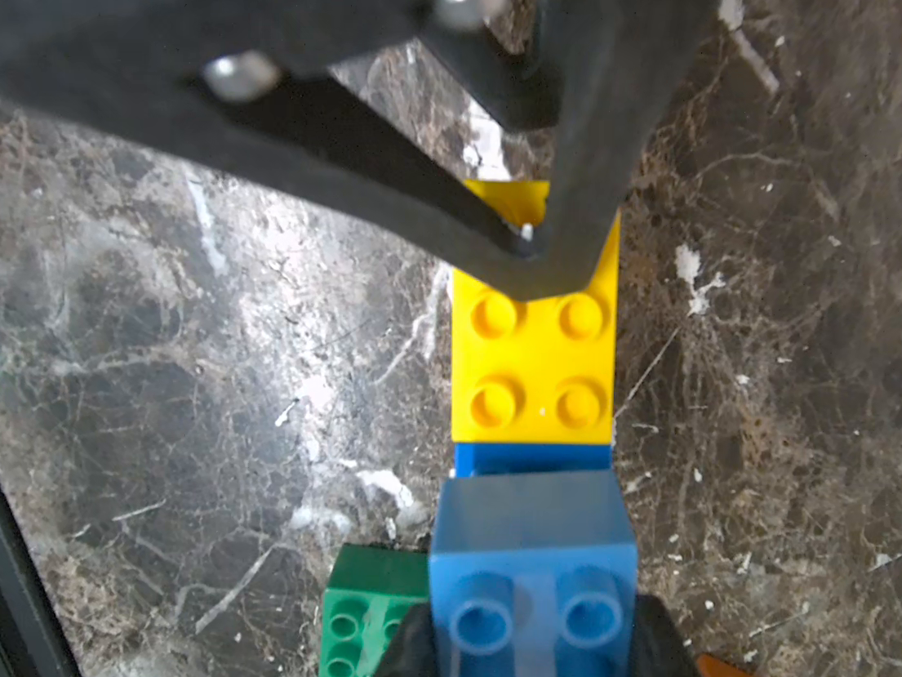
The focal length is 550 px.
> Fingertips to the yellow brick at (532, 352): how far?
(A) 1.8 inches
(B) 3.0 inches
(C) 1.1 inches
(A)
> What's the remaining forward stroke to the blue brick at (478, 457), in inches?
1.0 inches.
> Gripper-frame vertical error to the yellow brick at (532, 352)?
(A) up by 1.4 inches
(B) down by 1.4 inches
(A)
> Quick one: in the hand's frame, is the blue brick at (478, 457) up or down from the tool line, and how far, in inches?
Up by 0.6 inches.
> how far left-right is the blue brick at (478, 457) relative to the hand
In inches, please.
Left by 0.5 inches.
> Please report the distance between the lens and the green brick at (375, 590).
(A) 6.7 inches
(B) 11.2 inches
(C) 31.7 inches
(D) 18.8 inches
(A)
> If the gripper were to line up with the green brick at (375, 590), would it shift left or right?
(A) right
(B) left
(B)
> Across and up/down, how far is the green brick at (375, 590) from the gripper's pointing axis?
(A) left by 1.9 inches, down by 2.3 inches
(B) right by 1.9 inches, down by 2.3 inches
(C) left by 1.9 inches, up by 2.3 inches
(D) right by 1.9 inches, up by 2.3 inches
(A)
